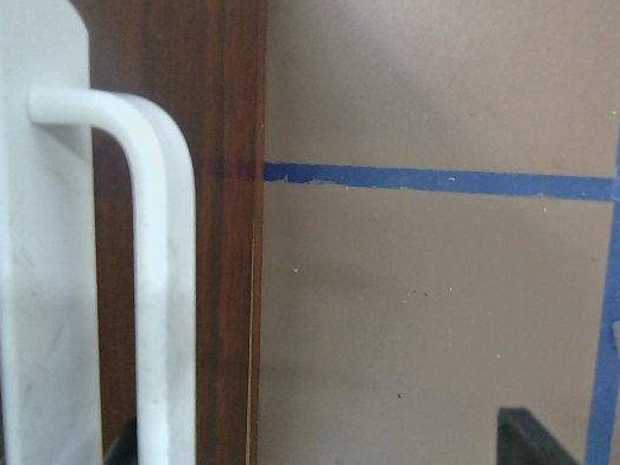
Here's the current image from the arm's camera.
Depth of the spot at (579, 176) from the viewer? [inches] No need to be exact. Return JSON.
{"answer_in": 9}
The spot at (377, 320) is further than the spot at (100, 214) by how much? [inches] No need to be exact. Return JSON.
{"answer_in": 5}
In terms of distance to the camera, which is greater: the spot at (510, 321) or the spot at (1, 364)? Return JSON.
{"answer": "spot at (510, 321)"}
What's the spatial distance between the spot at (377, 320) and the spot at (349, 213)? [inches] No need to be exact. Return JSON.
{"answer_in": 2}
Give an estimate of the distance between the spot at (579, 176) and the spot at (1, 364). [inches] No need to be exact. Return JSON.
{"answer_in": 9}
